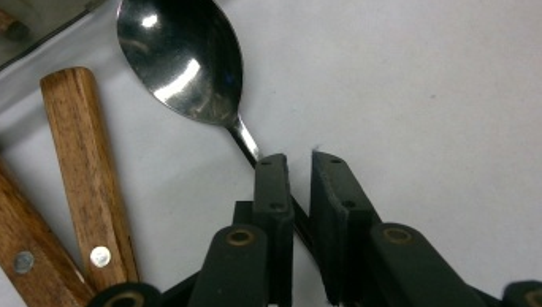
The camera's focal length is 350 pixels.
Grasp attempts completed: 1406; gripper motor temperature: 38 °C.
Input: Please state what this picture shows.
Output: The picture shows a black robotic gripper above a shiny metal spoon on a white surface, with wooden-handled items to the left.
Input: How much greater is the camera distance to the spot at pixel (301, 38) than to the spot at pixel (132, 57)? (Unit: centimetres) Digits only.
Output: 3
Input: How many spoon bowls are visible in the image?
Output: One spoon bowl.
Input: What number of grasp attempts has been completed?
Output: A total of 1406 grasp attempts has been completed.
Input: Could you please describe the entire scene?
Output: A black two-fingered gripper extends from the bottom of the view over a shiny metal spoon that lies on a white surface. Two brown wooden handles with metal rivets are visible on the left. Part of another object appears in the upper-left corner.
Input: what depth is the spot at pixel (273, 64) at
(Unit: centimetres) Digits only.
Output: 12
